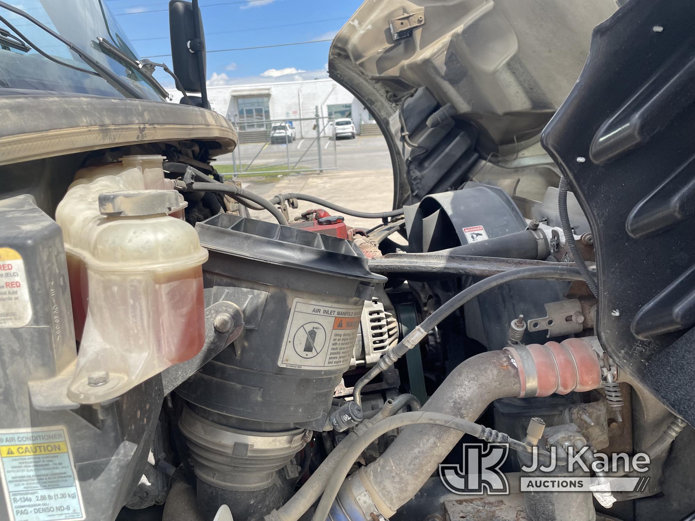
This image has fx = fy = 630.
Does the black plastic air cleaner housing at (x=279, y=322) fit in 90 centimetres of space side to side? yes
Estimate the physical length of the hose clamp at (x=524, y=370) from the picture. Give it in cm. about 10.9 centimetres
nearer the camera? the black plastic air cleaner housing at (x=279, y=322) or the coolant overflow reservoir the coolant overflow reservoir
